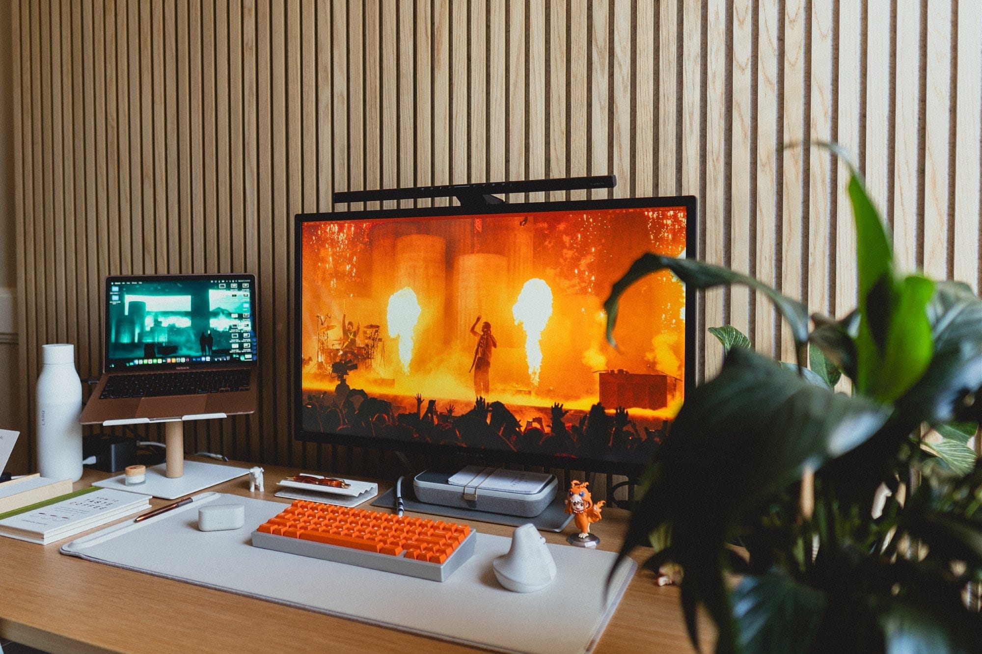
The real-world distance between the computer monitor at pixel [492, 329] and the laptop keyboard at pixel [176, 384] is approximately 0.64 metres.
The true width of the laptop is 0.30 metres.
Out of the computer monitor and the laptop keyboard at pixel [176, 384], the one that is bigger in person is the computer monitor.
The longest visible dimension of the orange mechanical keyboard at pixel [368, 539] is 0.29 metres.
